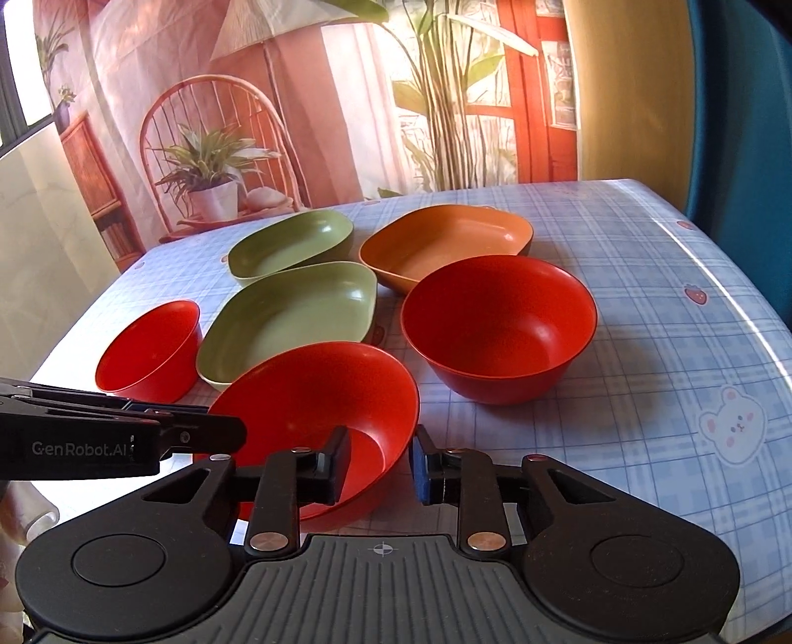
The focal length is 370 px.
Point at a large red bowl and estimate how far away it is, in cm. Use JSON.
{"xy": [290, 401], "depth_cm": 19.9}
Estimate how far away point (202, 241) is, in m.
0.591
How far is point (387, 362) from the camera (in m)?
0.176
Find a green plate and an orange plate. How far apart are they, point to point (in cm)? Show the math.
Green plate: at (322, 302), depth: about 33.1 cm
Orange plate: at (430, 238), depth: about 38.6 cm
Offset in the image plane: about 13.1 cm
Depth offset = 38.6 - 33.1 = 5.5 cm
Total distance = sqrt(offset in the image plane^2 + depth offset^2) = sqrt(13.1^2 + 5.5^2) = 14.2 cm
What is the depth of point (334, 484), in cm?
9.6
